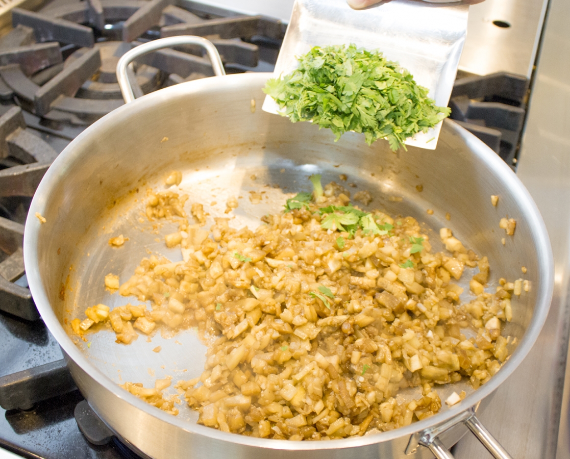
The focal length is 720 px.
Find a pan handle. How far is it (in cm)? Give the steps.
Pixel: (159, 45)
Opposite edges: (116, 72), (213, 45)
Apparent size = sqrt((213 - 116)**2 + (72 - 45)**2) = 101 px
Real size ~ 8.7 cm
Distance from the camera = focal length * real size / apparent size = 720 * 8.7 / 101 = 62.0 cm
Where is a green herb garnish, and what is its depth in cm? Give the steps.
Pixel: (355, 95)
Opposite edges: (270, 79), (448, 116)
Apparent size = sqrt((448 - 270)**2 + (116 - 79)**2) = 182 px
Real size ~ 15.3 cm
Distance from the camera = focal length * real size / apparent size = 720 * 15.3 / 182 = 60.5 cm
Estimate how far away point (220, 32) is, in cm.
73.8
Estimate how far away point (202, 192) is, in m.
0.70
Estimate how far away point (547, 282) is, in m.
0.53
